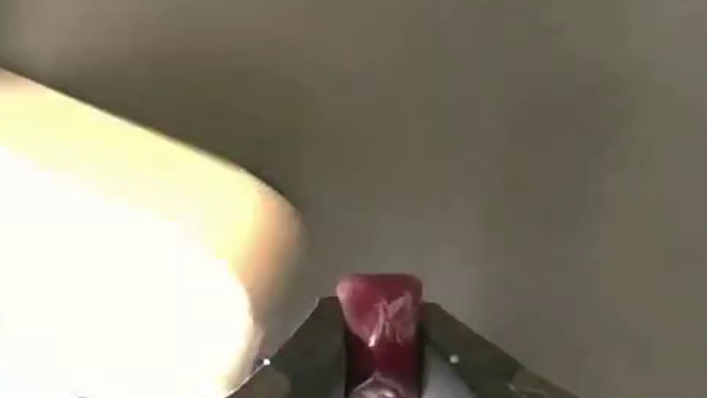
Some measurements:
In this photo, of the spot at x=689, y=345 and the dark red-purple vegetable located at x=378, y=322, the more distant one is the spot at x=689, y=345.
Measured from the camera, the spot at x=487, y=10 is 19 centimetres away.
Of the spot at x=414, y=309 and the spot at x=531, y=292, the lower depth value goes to the spot at x=414, y=309.
